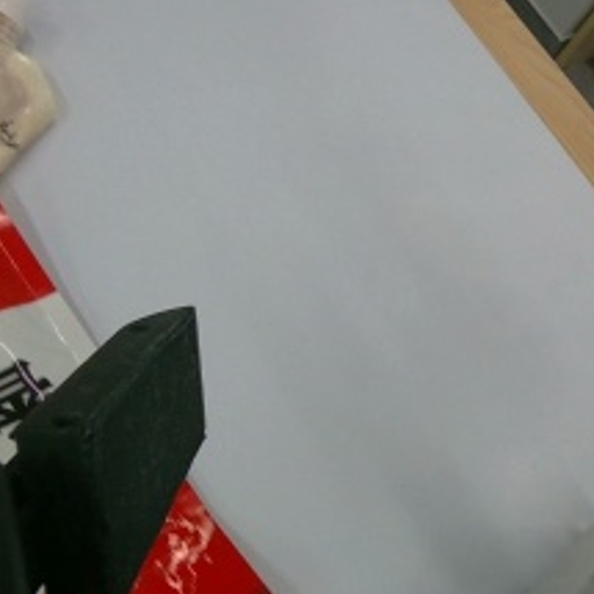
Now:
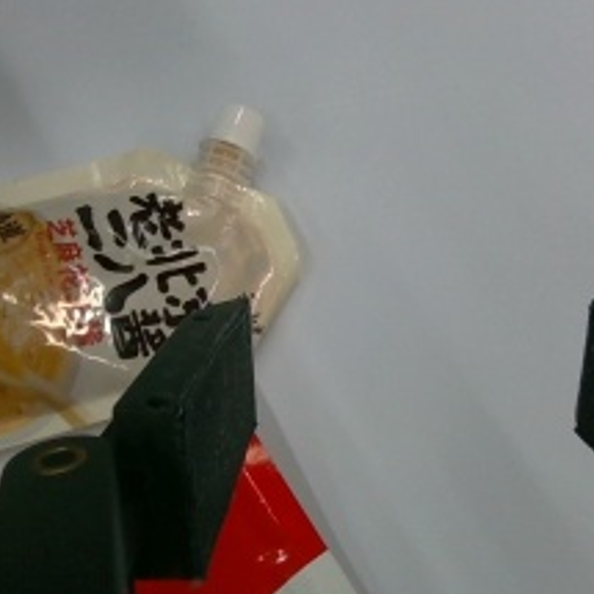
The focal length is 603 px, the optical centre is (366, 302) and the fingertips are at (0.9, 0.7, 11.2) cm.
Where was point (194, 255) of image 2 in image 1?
out of view
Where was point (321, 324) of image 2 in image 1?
[71, 154]
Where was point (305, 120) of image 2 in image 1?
[72, 13]
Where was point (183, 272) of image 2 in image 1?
out of view
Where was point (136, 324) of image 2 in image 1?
out of view
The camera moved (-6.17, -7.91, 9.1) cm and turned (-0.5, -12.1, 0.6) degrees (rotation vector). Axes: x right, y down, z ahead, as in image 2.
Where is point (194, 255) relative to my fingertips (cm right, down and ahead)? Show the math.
Same point in image 1: out of view, so can't triangulate
Depth: about 20.7 cm
Right of the camera = (x - centre x) * depth / focal length = (194 - 366) * 20.7 / 603 = -5.9 cm
Down from the camera = (y - centre y) * depth / focal length = (255 - 302) * 20.7 / 603 = -1.6 cm
From the fingertips = (right, down, depth) - fingertips = (-5.9, -1.6, 20.7) - (0.9, 0.7, 11.2) = (-6.8, -2.3, 9.5) cm
Would the fingertips close on that exact spot? no
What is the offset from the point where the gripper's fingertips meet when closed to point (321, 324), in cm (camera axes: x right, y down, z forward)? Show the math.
Same point in image 1: (71, 154)
Lens distortion: small
With the camera's turn undone = (71, 154) rotated by (0.5, 12.1, -0.6) degrees = (214, 162)
Parallax in y = 162 - 324 = -162 px
Pixels from centre = 162 - 302 = -140 px
Depth = (focal length * move down - pixels from centre * move ahead) / parallax = (603 * (-7.91) - (-140) * 9.1) / (-162) = (-4769.73 - (-1274)) / (-162) = -3495.73 / (-162) = 21.6 cm
Right of the camera = (x - centre x) * depth / focal length = (321 - 366) * 21.6 / 603 = -1.6 cm
Down from the camera = (y - centre y) * depth / focal length = (324 - 302) * 21.6 / 603 = 0.8 cm
From the fingertips = (right, down, depth) - fingertips = (-1.6, 0.8, 21.6) - (0.9, 0.7, 11.2) = (-2.5, 0.1, 10.4) cm
Would the fingertips close on that exact spot? no
